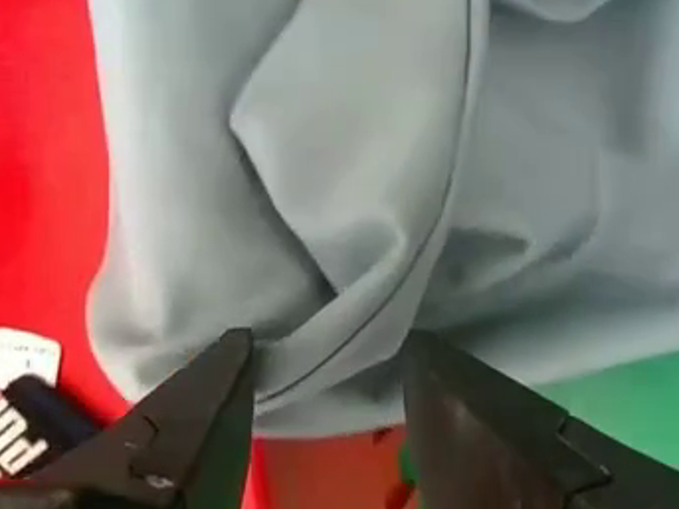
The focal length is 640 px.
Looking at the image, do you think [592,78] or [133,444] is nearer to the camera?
[133,444]

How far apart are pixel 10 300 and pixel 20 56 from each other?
15.2cm

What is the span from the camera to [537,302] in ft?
0.853

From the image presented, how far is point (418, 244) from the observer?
11.9 cm

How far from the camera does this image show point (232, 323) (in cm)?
12.3

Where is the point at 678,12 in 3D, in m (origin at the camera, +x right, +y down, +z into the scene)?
(0.119, -0.086, 0.243)

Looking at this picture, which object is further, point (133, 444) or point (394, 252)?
point (394, 252)

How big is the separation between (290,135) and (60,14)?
0.314m

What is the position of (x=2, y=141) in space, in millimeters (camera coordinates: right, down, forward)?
(-212, -71, 379)

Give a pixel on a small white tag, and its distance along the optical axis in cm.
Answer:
(18, 359), 36.5 cm

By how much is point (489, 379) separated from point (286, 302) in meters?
0.048

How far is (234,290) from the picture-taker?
4.89 inches

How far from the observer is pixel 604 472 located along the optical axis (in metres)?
0.066

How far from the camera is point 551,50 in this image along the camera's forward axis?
25.3 cm

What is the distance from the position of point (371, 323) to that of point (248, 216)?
1.27 inches

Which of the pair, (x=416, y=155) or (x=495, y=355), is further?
(x=495, y=355)

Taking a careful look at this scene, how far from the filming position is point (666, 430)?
0.275 m

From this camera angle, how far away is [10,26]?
14.97 inches
